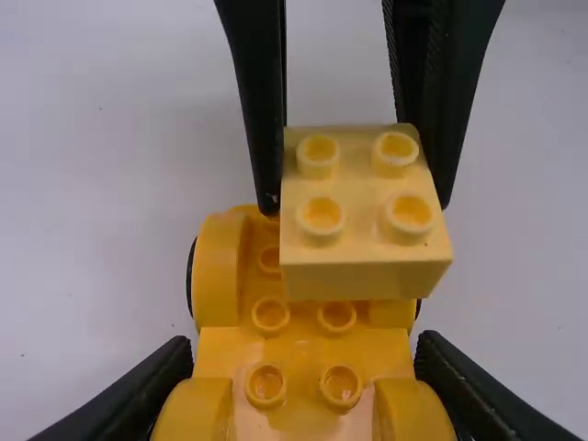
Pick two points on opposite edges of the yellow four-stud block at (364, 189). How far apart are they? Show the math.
Real span: about 4.1 cm
Endpoints: (363, 126), (368, 299)
Span in pixels = sqrt((368 - 363)^2 + (299 - 126)^2) = 173 px
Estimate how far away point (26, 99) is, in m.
0.196
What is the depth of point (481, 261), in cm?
13.0
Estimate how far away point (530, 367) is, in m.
0.107
